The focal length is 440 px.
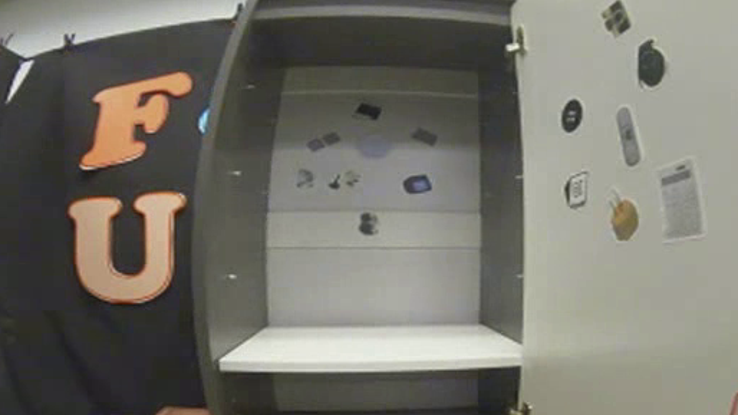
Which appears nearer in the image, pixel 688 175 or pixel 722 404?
pixel 722 404

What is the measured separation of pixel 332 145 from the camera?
83.1cm

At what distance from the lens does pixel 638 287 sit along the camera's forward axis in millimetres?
283

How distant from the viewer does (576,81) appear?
0.397 metres

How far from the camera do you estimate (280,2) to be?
58.0 cm

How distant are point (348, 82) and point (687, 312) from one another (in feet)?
2.512

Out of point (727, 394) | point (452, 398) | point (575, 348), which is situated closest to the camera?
point (727, 394)

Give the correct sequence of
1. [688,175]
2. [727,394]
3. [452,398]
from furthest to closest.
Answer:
[452,398] > [688,175] > [727,394]

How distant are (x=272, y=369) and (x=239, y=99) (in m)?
0.395

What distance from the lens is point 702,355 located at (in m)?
0.199

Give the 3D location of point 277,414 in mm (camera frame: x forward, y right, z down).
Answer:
(710, -183, 419)

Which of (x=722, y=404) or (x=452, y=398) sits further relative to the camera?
(x=452, y=398)

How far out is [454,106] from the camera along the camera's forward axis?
840mm

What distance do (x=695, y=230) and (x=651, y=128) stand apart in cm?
10.2

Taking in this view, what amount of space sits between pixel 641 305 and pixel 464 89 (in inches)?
26.51

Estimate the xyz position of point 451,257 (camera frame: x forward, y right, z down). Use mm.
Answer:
(802, 154, 105)

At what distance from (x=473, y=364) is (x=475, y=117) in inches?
22.17

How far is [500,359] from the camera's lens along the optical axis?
479 mm

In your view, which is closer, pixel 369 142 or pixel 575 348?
pixel 575 348

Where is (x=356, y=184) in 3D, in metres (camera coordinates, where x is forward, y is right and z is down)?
(0.821, -0.024, -0.050)

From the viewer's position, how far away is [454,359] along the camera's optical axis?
0.476m

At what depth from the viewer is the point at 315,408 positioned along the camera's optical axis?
2.426ft

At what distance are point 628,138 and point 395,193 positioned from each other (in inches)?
21.10
